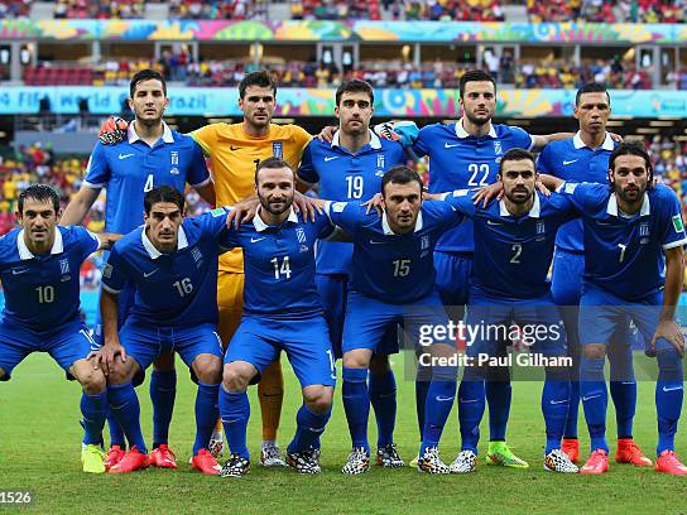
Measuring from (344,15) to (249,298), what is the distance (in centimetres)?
5942

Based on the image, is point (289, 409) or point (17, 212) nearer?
point (17, 212)

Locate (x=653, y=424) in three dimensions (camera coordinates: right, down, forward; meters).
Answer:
(2.86, 1.55, 21.62)

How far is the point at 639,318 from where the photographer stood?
51.1ft

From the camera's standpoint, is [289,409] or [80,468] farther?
[289,409]

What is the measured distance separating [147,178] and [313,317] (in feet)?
5.67

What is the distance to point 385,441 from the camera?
15.8 metres

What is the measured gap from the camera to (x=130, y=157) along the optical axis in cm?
1626

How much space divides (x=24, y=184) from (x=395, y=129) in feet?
155

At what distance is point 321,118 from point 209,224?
186 feet

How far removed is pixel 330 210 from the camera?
15226 millimetres

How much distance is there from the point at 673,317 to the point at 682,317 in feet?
74.2

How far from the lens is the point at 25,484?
14.1 m

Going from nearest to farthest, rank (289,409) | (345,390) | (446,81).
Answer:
(345,390), (289,409), (446,81)

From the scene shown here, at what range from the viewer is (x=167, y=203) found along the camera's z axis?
583 inches

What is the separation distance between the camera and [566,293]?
16.2m

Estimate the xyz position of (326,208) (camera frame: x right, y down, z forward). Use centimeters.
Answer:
(-11, -32, 1527)

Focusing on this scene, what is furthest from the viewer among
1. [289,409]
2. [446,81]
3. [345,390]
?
[446,81]

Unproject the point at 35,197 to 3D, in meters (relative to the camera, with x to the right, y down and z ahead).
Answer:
(-1.99, -0.39, 15.16)

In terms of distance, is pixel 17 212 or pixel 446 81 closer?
pixel 17 212

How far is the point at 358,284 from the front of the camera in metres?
15.5

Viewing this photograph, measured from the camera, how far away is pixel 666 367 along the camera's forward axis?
601 inches

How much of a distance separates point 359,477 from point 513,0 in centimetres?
6625
